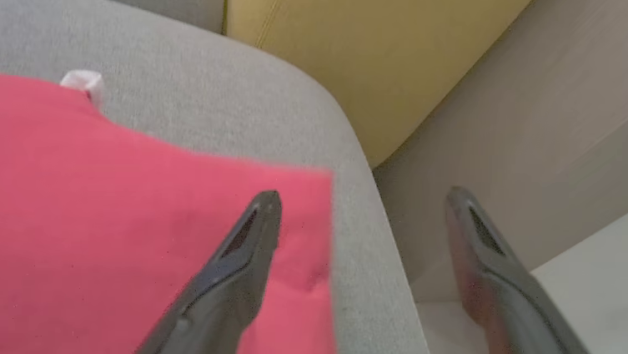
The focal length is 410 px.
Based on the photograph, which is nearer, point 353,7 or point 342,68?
point 353,7

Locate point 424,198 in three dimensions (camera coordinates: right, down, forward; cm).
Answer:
(17.0, 3.3, 61.9)

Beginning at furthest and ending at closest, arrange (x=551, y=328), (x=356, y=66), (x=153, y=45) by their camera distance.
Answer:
(x=356, y=66) → (x=153, y=45) → (x=551, y=328)

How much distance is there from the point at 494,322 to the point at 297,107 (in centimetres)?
30.1

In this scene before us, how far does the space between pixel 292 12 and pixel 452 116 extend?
278mm

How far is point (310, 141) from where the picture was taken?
1.095ft

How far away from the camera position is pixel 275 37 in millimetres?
462

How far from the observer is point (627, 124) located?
390 mm

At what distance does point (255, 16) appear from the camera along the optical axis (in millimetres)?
462

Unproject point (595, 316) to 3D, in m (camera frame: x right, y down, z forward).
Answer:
(0.423, 0.211, 0.578)

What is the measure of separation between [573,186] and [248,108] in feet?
1.32

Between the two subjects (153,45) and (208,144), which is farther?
(153,45)

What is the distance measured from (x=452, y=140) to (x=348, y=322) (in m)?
0.41

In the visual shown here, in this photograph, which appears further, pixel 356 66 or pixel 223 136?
pixel 356 66

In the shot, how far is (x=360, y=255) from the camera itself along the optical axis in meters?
0.28

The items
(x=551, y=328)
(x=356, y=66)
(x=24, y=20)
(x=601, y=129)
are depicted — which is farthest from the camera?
(x=356, y=66)

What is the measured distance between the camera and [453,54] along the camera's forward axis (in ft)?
1.63

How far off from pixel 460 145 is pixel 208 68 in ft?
1.24

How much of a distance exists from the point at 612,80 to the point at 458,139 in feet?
0.68

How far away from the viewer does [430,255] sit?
0.61 meters

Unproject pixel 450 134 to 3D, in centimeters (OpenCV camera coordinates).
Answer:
(20.1, -6.2, 58.6)

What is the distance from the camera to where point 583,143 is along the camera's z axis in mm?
422

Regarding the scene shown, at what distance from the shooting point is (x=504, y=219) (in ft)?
1.70
